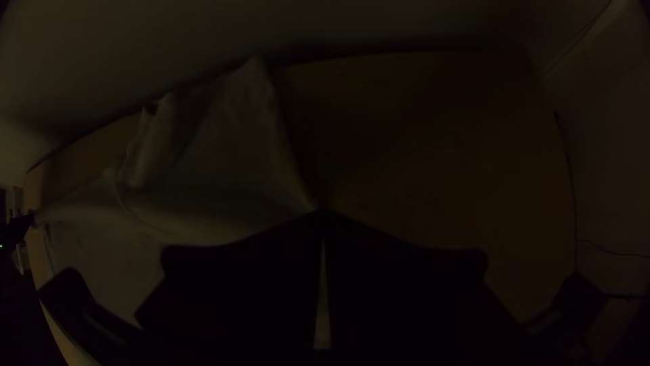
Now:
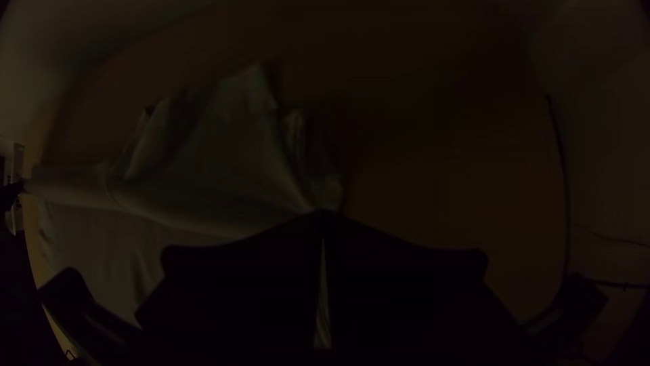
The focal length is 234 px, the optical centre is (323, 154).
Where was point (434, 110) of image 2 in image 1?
[465, 237]
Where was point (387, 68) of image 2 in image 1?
[420, 194]
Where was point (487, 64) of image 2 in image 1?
[522, 159]
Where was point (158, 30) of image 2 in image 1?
[136, 112]
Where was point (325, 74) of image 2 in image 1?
[348, 210]
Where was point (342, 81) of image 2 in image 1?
[369, 219]
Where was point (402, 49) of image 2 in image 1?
[437, 162]
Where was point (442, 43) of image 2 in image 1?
[480, 142]
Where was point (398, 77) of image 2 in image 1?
[431, 205]
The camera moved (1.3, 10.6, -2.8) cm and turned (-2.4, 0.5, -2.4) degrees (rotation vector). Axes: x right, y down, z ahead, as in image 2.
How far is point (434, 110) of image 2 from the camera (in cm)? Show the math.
Same point in image 1: (465, 237)
Lens distortion: too large to triangulate
Depth by eye ≈ 18.9 cm
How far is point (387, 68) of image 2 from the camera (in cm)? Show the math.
Same point in image 1: (420, 194)
Lens distortion: too large to triangulate
Depth by eye ≈ 19.7 cm
